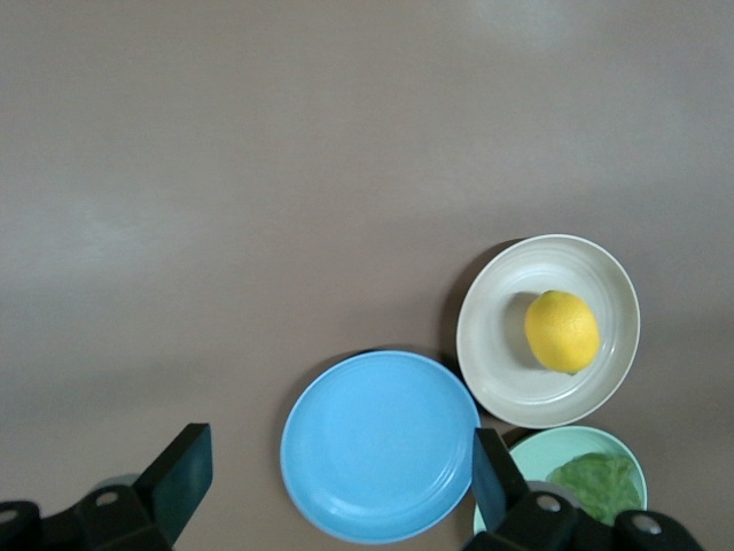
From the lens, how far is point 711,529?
1.702 feet

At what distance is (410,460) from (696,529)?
36.5 cm

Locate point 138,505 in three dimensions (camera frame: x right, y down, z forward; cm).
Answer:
(-5.4, 5.2, 10.1)

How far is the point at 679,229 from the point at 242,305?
46.6 centimetres

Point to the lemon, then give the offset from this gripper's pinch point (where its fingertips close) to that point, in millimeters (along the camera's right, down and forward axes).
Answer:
(561, 332), offset (182, -15, 235)

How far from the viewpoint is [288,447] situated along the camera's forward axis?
1.364ft

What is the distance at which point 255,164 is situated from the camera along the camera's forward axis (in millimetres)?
408

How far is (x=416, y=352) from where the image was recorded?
1.463ft

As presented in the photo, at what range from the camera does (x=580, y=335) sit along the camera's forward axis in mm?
397

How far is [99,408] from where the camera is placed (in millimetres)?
409

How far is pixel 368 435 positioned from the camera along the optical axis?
436 mm

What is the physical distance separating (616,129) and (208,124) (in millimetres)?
404

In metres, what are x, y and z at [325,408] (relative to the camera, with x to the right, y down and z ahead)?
(-0.043, 0.122, 0.425)

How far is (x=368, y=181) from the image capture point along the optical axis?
1.390ft

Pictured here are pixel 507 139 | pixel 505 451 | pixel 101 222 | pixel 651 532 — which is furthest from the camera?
pixel 507 139

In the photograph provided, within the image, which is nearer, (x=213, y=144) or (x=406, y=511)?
(x=213, y=144)

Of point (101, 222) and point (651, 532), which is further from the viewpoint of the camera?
point (101, 222)

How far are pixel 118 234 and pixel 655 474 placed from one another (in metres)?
0.618
